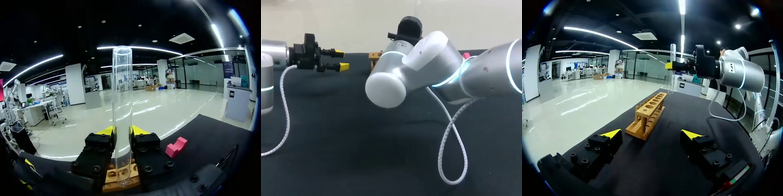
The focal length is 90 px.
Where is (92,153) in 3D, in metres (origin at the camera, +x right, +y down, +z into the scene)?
(-0.032, 0.057, 0.065)

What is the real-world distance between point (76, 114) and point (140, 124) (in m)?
2.47

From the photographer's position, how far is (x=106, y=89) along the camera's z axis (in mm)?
6322

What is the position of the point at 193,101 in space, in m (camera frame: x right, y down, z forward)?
(2.769, 0.274, 2.654)

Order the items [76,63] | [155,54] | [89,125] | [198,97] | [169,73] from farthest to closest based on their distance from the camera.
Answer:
[169,73], [155,54], [76,63], [198,97], [89,125]

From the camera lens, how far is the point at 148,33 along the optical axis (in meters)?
2.93

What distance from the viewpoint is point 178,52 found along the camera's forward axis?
14.486 ft

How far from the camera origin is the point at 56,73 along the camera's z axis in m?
4.80

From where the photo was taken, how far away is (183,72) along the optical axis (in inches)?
189.67

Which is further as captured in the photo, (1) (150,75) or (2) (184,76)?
(1) (150,75)

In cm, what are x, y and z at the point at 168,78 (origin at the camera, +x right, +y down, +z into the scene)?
(327.7, -124.3, 584.6)

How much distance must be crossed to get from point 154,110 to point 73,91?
427.5cm

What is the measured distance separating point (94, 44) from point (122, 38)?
1344 millimetres

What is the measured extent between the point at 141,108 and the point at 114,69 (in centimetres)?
302.6

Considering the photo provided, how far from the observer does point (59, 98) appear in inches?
92.23

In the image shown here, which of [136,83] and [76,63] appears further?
[136,83]

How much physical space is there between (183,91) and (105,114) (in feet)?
15.53

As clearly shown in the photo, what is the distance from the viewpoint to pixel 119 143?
97 millimetres

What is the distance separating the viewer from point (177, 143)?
0.24 m

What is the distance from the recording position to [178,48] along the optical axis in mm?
3904

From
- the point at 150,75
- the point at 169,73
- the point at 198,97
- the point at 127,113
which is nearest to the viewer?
the point at 127,113

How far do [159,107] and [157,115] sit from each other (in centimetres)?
66.7

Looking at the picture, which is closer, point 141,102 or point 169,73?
point 141,102
